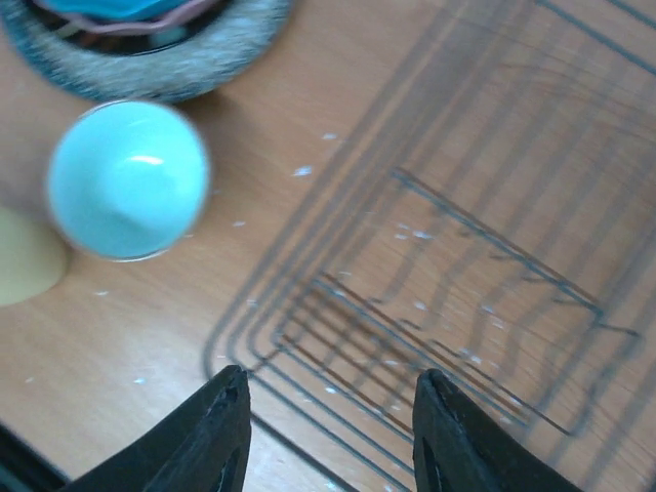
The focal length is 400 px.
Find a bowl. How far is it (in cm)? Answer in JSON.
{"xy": [128, 179], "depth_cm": 33.0}
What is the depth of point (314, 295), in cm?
33.9
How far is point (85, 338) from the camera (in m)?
0.340
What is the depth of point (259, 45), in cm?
33.8
